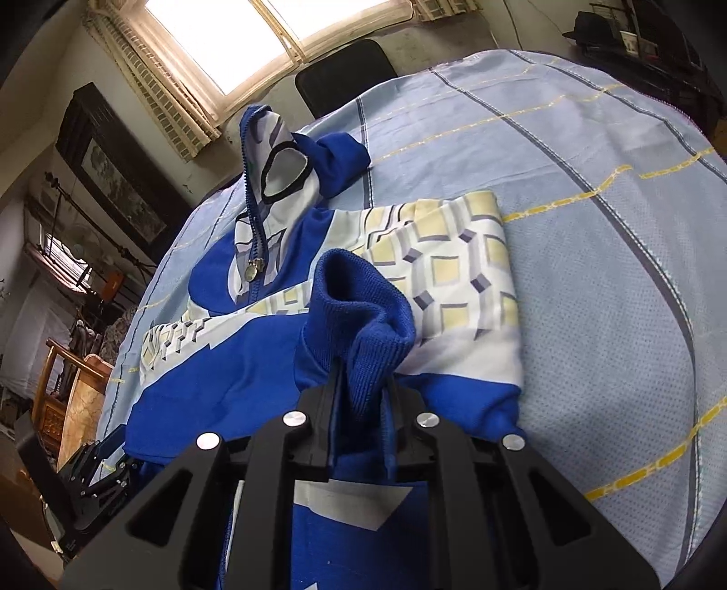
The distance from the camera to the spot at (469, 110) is 258 mm.
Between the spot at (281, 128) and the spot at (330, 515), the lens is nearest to the spot at (330, 515).
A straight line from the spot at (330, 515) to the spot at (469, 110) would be 386 mm long.
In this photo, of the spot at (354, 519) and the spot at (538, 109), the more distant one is the spot at (538, 109).
